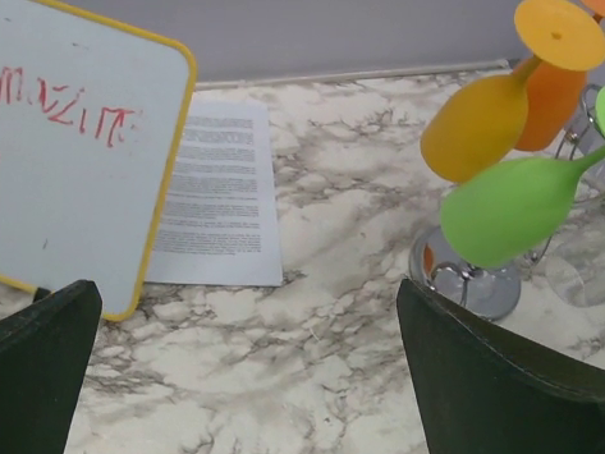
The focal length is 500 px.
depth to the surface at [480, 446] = 0.095 m
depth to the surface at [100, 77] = 0.433 m
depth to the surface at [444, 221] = 0.469 m
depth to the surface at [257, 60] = 0.766 m
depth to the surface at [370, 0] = 0.741 m
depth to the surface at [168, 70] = 0.429 m
